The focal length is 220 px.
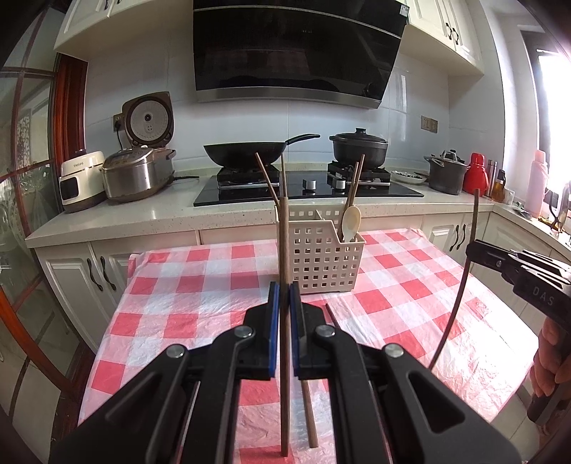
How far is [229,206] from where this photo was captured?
22.39 inches

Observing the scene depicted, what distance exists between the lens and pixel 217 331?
1.021 ft

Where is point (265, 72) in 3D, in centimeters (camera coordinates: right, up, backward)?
(-8.2, 69.4, -75.2)

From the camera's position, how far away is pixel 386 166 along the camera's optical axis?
121.2cm

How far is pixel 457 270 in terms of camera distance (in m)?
0.439

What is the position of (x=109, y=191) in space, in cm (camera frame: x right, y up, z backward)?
(-64.0, 15.9, -60.8)

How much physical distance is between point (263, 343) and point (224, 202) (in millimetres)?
558

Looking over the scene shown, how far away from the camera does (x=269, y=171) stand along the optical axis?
2.430ft

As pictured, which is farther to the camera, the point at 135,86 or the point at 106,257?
the point at 135,86

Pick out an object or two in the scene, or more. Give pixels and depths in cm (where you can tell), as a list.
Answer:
- red flask (477, 178)
- loose chopstick (308, 406): 20.2 cm
- black wok (246, 151): 66.2 cm
- pale spoon (350, 219): 38.4 cm
- checked tablecloth (186, 293): 39.0 cm
- grey pot (446, 174): 78.2 cm

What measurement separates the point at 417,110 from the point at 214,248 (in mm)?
1444

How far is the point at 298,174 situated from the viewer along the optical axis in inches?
37.74

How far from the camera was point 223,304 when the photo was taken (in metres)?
0.370

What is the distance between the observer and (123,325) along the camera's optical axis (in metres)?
0.291

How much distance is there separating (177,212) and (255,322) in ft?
1.734

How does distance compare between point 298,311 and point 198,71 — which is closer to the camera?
point 298,311

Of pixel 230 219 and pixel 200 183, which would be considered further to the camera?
pixel 200 183

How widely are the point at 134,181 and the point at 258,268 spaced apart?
0.557 meters
